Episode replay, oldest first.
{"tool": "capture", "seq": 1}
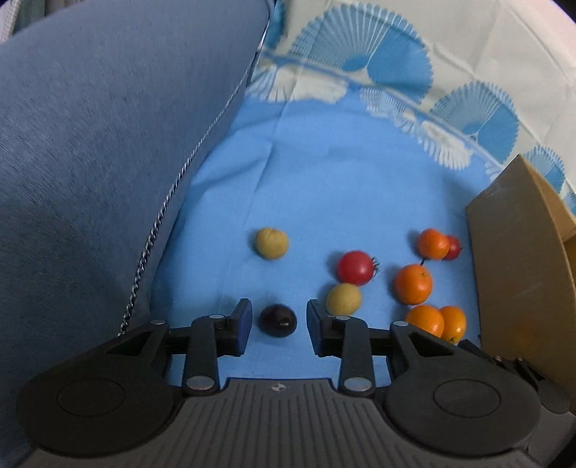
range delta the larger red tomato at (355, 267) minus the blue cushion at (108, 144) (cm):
11.8
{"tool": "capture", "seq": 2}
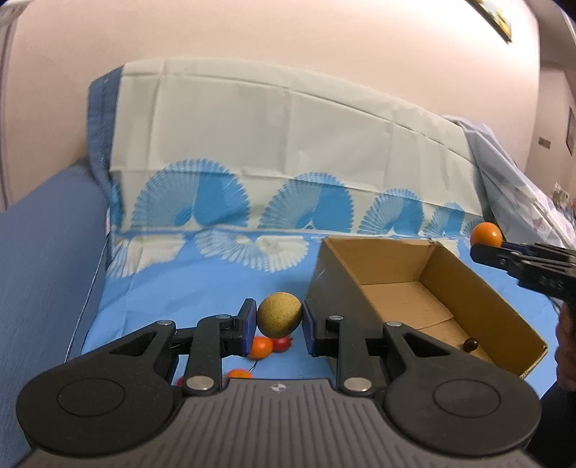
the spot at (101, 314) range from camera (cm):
34.8
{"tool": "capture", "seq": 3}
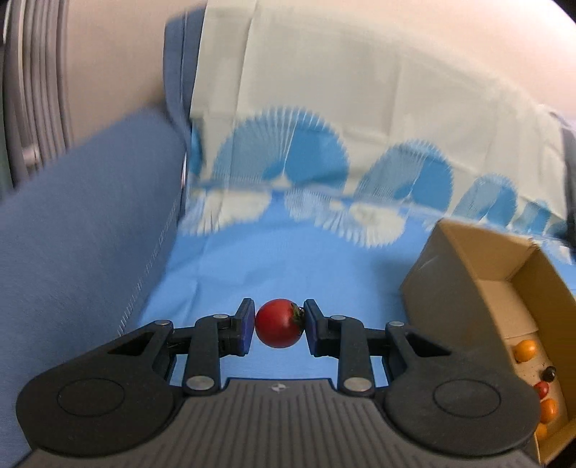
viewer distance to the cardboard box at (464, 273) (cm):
25.1
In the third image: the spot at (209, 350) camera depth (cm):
7.6
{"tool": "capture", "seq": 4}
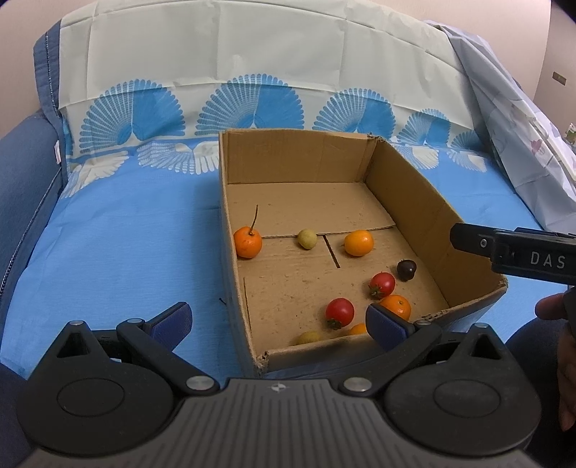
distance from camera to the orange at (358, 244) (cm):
35.0
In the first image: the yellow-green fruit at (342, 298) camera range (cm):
19.9
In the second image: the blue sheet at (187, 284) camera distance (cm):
45.4
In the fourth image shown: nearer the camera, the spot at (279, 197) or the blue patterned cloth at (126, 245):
blue patterned cloth at (126, 245)
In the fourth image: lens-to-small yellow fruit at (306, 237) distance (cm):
36.0
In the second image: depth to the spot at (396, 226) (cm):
79.9
